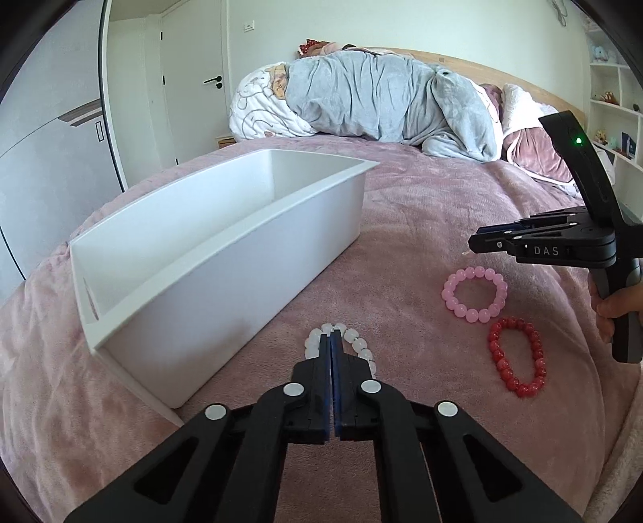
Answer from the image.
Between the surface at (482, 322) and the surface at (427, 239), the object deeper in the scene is the surface at (427, 239).
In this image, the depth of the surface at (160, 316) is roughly 10.3cm.
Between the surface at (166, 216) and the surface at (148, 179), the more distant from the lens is the surface at (148, 179).
